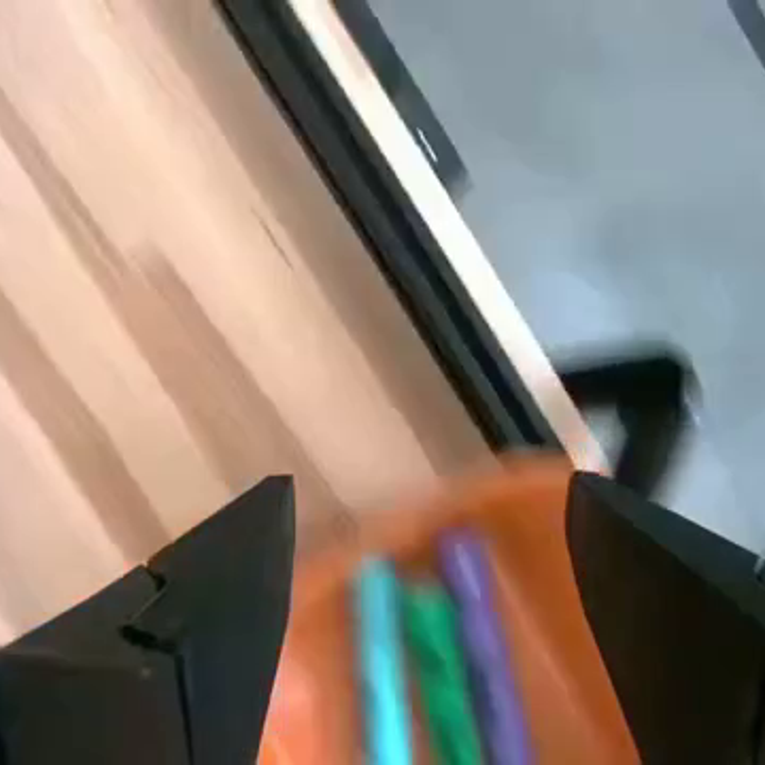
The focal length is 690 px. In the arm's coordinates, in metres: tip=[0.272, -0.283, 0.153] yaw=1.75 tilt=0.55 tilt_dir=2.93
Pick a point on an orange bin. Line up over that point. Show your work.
Orange bin: pixel (542, 634)
Where the gripper would land: (305, 490)
Error right in the image ≈ 0.095 m
Error up in the image ≈ -0.056 m
Image right, in the arm's axes = (cos(yaw), sin(yaw)) = (cos(1.75), sin(1.75)) = (-0.178, 0.984)
Image up, in the arm's axes = (-sin(yaw), cos(yaw)) = (-0.984, -0.178)
Move = error right × image right + error up × image up = 0.095 × (-0.178, 0.984) + (-0.056) × (-0.984, -0.178) = (0.038, 0.103) m
Target = tip + move = (0.272, -0.283) + (0.038, 0.103) = (0.310, -0.180) m
Length of the move = √(0.038² + 0.103²) = 0.110 m
Lined up before the move (within 0.02 m)? 0.110 ≥ 0.02, so no
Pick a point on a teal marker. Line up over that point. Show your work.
Teal marker: pixel (372, 583)
Where the gripper would land: (305, 490)
Error right in the image ≈ 0.024 m
Error up in the image ≈ -0.034 m
Image right, in the arm's axes = (cos(yaw), sin(yaw)) = (cos(1.75), sin(1.75)) = (-0.178, 0.984)
Image up, in the arm's axes = (-sin(yaw), cos(yaw)) = (-0.984, -0.178)
Move = error right × image right + error up × image up = 0.024 × (-0.178, 0.984) + (-0.034) × (-0.984, -0.178) = (0.029, 0.030) m
Target = tip + move = (0.272, -0.283) + (0.029, 0.030) = (0.301, -0.253) m
Length of the move = √(0.029² + 0.030²) = 0.042 m
Lined up before the move (within 0.02 m)? 0.042 ≥ 0.02, so no
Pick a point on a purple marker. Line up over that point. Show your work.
Purple marker: pixel (468, 574)
Where the gripper would land: (305, 490)
Error right in the image ≈ 0.060 m
Error up in the image ≈ -0.031 m
Image right, in the arm's axes = (cos(yaw), sin(yaw)) = (cos(1.75), sin(1.75)) = (-0.178, 0.984)
Image up, in the arm's axes = (-sin(yaw), cos(yaw)) = (-0.984, -0.178)
Move = error right × image right + error up × image up = 0.060 × (-0.178, 0.984) + (-0.031) × (-0.984, -0.178) = (0.020, 0.065) m
Target = tip + move = (0.272, -0.283) + (0.020, 0.065) = (0.292, -0.218) m
Length of the move = √(0.020² + 0.065²) = 0.068 m
Lined up before the move (within 0.02 m)? 0.068 ≥ 0.02, so no
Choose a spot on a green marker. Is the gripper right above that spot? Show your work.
Green marker: pixel (430, 608)
Where the gripper would land: (305, 490)
Error right in the image ≈ 0.046 m
Error up in the image ≈ -0.044 m
Image right, in the arm's axes = (cos(yaw), sin(yaw)) = (cos(1.75), sin(1.75)) = (-0.178, 0.984)
Image up, in the arm's axes = (-sin(yaw), cos(yaw)) = (-0.984, -0.178)
Move = error right × image right + error up × image up = 0.046 × (-0.178, 0.984) + (-0.044) × (-0.984, -0.178) = (0.035, 0.053) m
Target = tip + move = (0.272, -0.283) + (0.035, 0.053) = (0.307, -0.230) m
Length of the move = √(0.035² + 0.053²) = 0.064 m
Lined up (within 0.02 m)? 0.064 ≥ 0.02, so no
